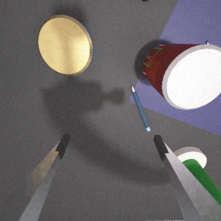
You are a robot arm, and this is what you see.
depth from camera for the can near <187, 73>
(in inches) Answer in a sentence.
From the viewpoint of this photo, the can near <187, 73> is 5.5in away.

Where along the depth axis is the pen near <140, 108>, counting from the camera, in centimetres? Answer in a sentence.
The distance between the lens and the pen near <140, 108> is 27.3cm.

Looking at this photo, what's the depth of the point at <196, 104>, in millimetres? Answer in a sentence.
Looking through the camera, the point at <196, 104> is about 156mm away.

